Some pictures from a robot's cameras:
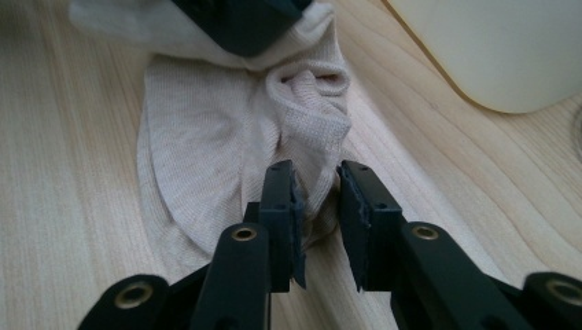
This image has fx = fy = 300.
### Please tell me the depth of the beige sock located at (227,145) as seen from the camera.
The camera's distance to the beige sock located at (227,145) comes out to 10.4 centimetres.

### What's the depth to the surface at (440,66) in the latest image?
The surface at (440,66) in the latest image is at a depth of 14.6 centimetres.

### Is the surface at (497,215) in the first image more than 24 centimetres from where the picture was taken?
no

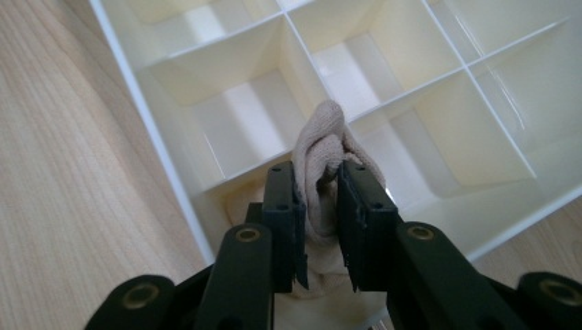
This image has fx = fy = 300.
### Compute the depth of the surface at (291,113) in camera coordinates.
Looking through the camera, the surface at (291,113) is about 17.3 centimetres away.

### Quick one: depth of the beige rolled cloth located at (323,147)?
From the lens, the beige rolled cloth located at (323,147) is about 9.4 centimetres away.

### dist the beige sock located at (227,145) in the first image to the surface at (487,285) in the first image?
A straight line from the beige sock located at (227,145) in the first image to the surface at (487,285) in the first image would be 8.2 centimetres long.

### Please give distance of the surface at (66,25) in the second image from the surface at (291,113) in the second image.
distance from the surface at (66,25) in the second image to the surface at (291,113) in the second image is roughly 14.3 centimetres

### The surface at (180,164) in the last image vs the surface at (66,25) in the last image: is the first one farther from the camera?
no

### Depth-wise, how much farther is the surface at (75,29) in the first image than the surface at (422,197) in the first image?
From the viewpoint, the surface at (75,29) in the first image is farther than the surface at (422,197) in the first image by approximately 3.2 centimetres.

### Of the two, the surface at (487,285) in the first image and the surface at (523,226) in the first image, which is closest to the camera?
Of the surface at (487,285) in the first image and the surface at (523,226) in the first image, the camera is closer to the surface at (487,285) in the first image.

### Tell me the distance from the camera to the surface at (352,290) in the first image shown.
The range from the camera to the surface at (352,290) in the first image shown is 10.3 centimetres.

